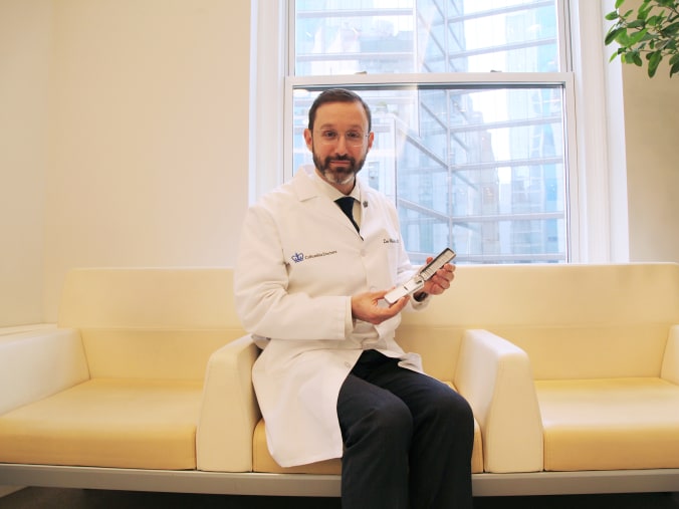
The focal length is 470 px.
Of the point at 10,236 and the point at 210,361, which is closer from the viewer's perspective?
the point at 210,361

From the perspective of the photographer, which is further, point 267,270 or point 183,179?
point 183,179

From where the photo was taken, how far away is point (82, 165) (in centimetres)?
252

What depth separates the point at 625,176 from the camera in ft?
7.90

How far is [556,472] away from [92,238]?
235 cm

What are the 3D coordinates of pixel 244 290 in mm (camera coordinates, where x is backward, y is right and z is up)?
(-1479, -294, -112)

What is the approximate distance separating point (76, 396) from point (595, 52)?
306 cm

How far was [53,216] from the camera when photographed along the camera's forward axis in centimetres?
252

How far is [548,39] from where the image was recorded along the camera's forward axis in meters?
2.80

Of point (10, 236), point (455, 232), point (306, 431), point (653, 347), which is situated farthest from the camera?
point (455, 232)

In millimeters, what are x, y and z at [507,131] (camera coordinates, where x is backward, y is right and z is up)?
(-2770, 991, 727)

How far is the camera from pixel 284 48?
2.83 meters

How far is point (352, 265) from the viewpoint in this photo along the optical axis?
1573 millimetres

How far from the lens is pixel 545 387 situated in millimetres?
1831

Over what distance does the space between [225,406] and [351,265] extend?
579mm

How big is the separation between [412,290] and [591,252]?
5.76 ft

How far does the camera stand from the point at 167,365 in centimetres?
200

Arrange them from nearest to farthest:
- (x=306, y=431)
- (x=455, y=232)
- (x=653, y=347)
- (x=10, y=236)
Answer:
(x=306, y=431)
(x=653, y=347)
(x=10, y=236)
(x=455, y=232)

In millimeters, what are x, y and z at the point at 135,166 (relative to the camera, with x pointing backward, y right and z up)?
(-2516, -1073, 465)

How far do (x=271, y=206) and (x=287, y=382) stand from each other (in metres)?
0.58

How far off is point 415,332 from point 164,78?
6.12 ft

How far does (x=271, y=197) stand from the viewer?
5.40 feet

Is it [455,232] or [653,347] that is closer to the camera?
[653,347]
